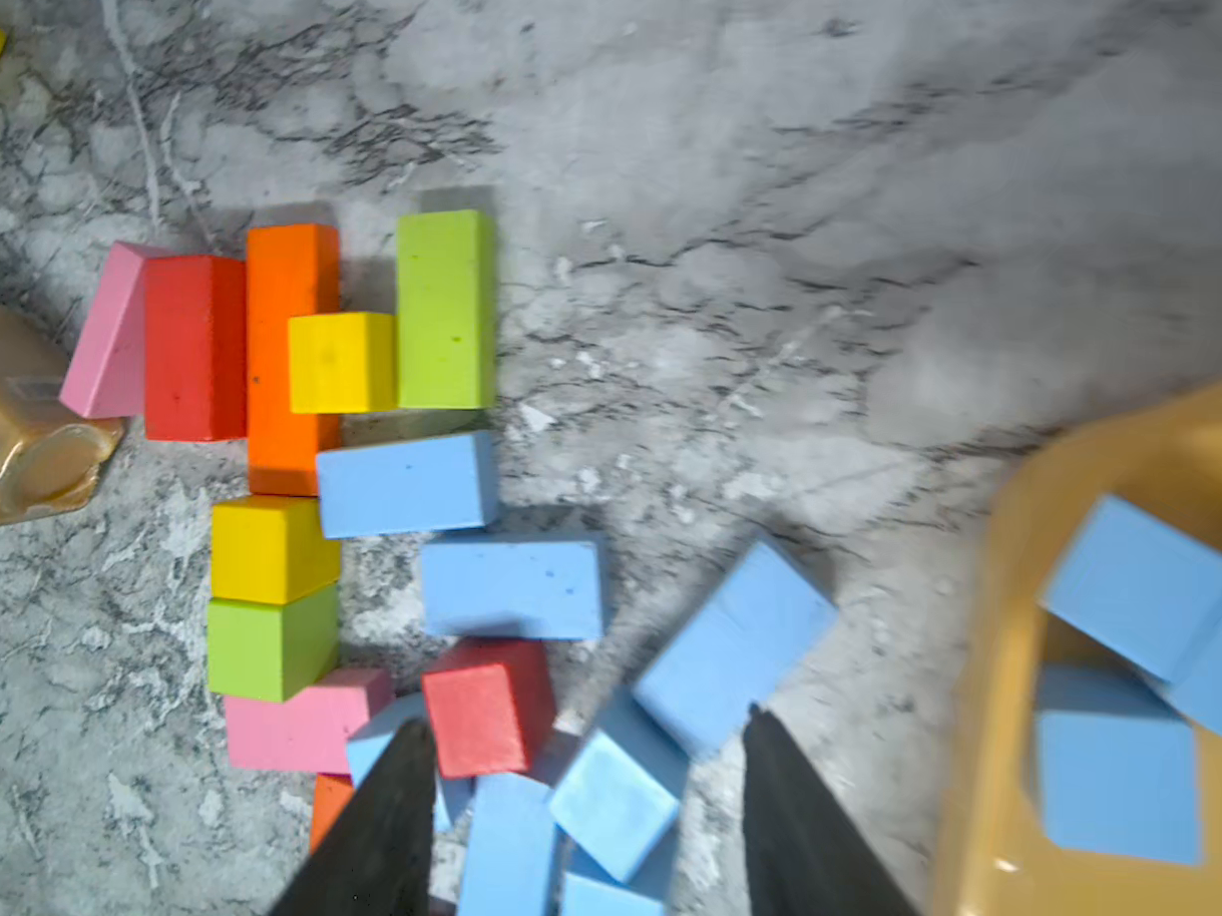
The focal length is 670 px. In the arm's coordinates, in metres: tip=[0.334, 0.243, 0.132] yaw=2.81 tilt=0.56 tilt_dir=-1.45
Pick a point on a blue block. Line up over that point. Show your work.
Blue block: pixel (765, 618)
Spot straight below the gripper: (697, 566)
Gap right in the image ≈ 0.021 m
Gap up in the image ≈ -0.010 m
Image right, in the arm's axes = (cos(yaw), sin(yaw)) = (cos(2.81), sin(2.81)) = (-0.946, 0.326)
Image up, in the arm's axes = (-sin(yaw), cos(yaw)) = (-0.326, -0.946)
Move = gap right × image right + gap up × image up = 0.021 × (-0.946, 0.326) + (-0.010) × (-0.326, -0.946) = (-0.017, 0.016) m
Goal = tip + move = (0.334, 0.243) + (-0.017, 0.016) = (0.317, 0.259) m
Distance to move = √((-0.017)² + 0.016²) = 0.023 m
Lined up before moving (within 0.02 m)? 0.023 ≥ 0.02, so no
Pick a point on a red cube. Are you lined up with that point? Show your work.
Red cube: pixel (484, 685)
Spot straight below the gripper: (697, 566)
Gap right in the image ≈ -0.060 m
Gap up in the image ≈ -0.031 m
Image right, in the arm's axes = (cos(yaw), sin(yaw)) = (cos(2.81), sin(2.81)) = (-0.946, 0.326)
Image up, in the arm's axes = (-sin(yaw), cos(yaw)) = (-0.326, -0.946)
Move = gap right × image right + gap up × image up = -0.060 × (-0.946, 0.326) + (-0.031) × (-0.326, -0.946) = (0.067, 0.010) m
Goal = tip + move = (0.334, 0.243) + (0.067, 0.010) = (0.401, 0.253) m
Distance to move = √(0.067² + 0.010²) = 0.068 m
Lined up (within 0.02 m)? 0.068 ≥ 0.02, so no
